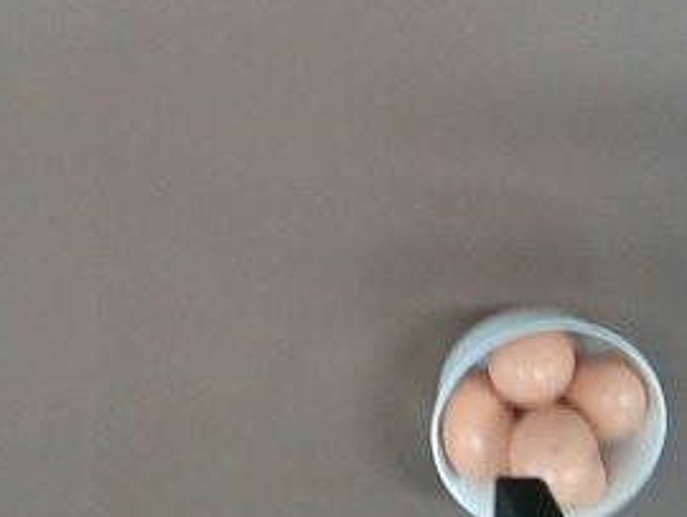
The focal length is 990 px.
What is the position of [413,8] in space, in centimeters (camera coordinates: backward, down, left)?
(-47.4, -12.2, -3.4)

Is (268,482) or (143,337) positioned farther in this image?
(268,482)

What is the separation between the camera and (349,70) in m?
0.482

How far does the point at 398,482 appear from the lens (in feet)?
1.864

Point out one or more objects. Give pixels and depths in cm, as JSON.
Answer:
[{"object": "bowl", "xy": [456, 393], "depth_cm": 51.7}]

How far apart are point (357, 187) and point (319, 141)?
3.1cm

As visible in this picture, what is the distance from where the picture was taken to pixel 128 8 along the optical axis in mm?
464

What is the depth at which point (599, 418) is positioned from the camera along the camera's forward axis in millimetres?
508

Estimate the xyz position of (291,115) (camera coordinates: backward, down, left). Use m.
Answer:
(-0.489, -0.071, 0.026)

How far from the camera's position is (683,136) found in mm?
507

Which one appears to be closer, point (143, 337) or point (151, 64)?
point (151, 64)

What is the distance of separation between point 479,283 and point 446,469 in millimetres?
96

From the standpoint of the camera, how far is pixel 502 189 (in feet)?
1.675

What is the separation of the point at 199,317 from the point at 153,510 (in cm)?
12.1

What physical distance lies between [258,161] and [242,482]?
0.606 feet

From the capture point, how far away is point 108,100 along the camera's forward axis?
479mm

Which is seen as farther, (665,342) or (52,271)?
(665,342)

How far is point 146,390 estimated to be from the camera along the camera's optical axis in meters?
0.538
